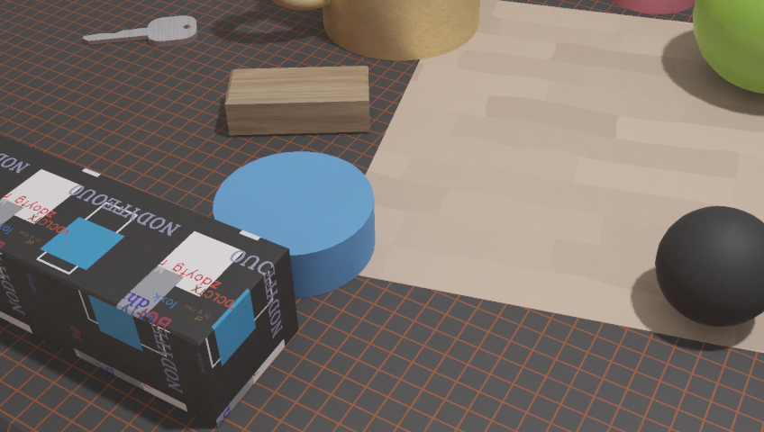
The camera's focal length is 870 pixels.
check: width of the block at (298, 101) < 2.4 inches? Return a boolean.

True

